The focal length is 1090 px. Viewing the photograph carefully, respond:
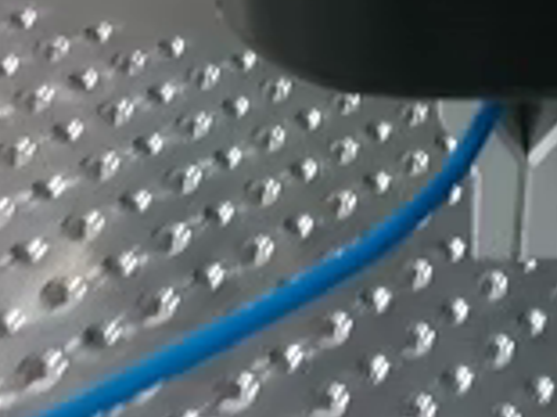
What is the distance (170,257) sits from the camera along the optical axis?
26.5 cm

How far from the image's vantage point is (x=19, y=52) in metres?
0.305

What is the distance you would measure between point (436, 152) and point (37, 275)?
112 mm

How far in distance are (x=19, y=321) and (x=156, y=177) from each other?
0.172 feet

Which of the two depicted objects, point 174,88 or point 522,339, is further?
point 174,88

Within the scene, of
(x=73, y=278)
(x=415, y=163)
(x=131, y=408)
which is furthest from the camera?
(x=415, y=163)

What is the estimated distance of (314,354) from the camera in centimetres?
25.1

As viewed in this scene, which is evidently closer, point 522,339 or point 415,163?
point 522,339

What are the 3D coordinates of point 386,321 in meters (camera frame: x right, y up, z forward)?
(0.026, -0.027, 0.260)

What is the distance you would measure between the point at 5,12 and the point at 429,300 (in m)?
0.143

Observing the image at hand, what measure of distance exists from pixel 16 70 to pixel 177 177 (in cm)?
5.5

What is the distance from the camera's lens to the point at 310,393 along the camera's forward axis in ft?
0.801

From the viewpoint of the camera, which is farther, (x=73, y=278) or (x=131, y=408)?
(x=73, y=278)

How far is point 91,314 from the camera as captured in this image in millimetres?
251

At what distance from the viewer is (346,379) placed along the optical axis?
24.8 centimetres

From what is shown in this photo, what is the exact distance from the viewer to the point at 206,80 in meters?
0.308

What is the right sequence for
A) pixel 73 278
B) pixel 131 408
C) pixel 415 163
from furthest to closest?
pixel 415 163 → pixel 73 278 → pixel 131 408

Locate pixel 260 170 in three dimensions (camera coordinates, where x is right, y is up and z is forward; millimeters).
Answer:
(-5, 10, 288)

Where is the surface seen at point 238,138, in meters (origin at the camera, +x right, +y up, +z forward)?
(-0.010, 0.019, 0.295)

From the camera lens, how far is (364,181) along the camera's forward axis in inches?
11.47

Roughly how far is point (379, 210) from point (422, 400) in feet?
0.190

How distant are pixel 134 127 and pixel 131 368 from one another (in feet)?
0.257

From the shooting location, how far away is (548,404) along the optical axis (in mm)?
250
